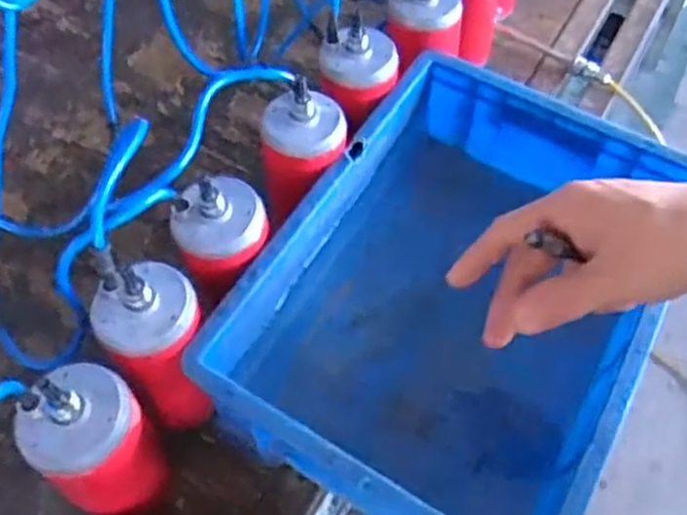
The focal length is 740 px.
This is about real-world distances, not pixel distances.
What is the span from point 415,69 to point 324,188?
0.169 metres

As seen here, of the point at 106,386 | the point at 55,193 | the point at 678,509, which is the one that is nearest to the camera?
the point at 106,386

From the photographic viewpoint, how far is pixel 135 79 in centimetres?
90.4

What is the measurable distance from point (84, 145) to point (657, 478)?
120.7 centimetres

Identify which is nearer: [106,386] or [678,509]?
[106,386]

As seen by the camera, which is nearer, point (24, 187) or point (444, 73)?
point (444, 73)

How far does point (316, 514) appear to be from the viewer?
653 mm

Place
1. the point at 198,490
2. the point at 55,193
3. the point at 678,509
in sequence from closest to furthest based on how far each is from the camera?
the point at 198,490, the point at 55,193, the point at 678,509

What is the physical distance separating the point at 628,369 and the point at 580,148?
0.229m

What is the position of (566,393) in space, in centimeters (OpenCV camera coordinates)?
(20.1, 12.0, 67.5)

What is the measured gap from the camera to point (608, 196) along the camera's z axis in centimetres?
41.1

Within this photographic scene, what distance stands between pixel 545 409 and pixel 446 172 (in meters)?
0.258

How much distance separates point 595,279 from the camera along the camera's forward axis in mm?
405

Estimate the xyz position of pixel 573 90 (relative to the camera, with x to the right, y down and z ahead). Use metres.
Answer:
(0.281, -0.204, 0.878)

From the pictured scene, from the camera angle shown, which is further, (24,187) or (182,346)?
(24,187)

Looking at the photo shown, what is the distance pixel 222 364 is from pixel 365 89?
0.294 meters

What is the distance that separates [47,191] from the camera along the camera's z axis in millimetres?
828

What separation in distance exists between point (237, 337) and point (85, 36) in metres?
0.583

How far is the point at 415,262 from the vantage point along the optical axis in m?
0.715

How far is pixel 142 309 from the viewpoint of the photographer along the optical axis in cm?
55.5

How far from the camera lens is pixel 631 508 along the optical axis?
4.569 ft

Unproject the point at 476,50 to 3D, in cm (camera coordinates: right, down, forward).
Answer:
(17.3, -27.0, 93.1)

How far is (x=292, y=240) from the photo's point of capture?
60.9cm
